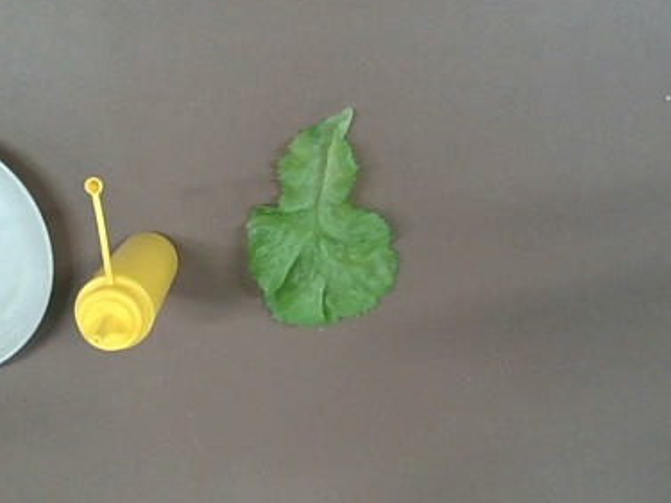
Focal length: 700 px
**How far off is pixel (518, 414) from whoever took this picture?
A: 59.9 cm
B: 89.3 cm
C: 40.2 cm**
A

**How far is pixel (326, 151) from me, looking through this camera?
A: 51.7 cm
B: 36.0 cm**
A

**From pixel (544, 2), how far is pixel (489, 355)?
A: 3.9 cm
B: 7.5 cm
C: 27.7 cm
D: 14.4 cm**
C

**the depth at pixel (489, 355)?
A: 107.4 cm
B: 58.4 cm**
B

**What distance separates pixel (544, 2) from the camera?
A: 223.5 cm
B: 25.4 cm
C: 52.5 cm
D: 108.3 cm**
C

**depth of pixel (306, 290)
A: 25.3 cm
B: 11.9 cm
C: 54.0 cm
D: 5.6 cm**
C

